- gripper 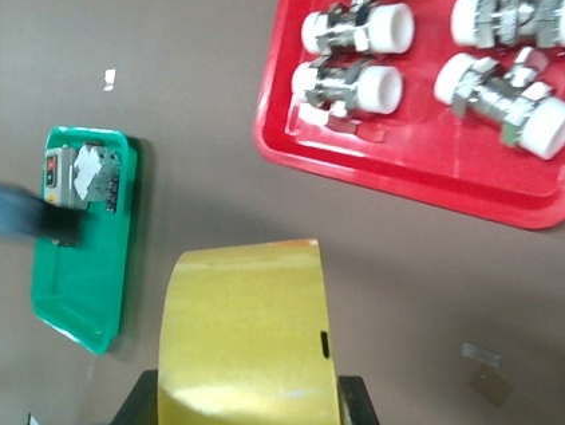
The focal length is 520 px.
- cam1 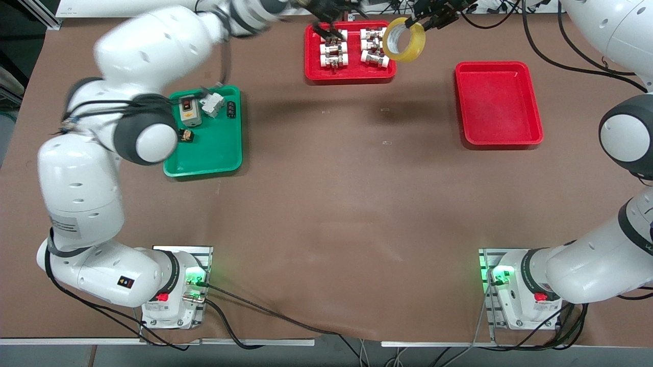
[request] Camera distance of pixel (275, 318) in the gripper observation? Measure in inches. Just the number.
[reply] 5.8
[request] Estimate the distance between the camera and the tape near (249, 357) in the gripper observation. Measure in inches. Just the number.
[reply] 5.6
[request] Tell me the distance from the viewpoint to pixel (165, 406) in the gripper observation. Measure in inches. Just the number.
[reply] 5.5
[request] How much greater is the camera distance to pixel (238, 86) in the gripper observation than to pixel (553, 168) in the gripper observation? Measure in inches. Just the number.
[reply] 9.3
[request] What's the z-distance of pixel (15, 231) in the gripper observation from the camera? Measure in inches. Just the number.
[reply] 12.0
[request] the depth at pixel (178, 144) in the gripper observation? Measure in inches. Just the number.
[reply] 27.6
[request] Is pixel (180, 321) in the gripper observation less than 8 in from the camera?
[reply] yes
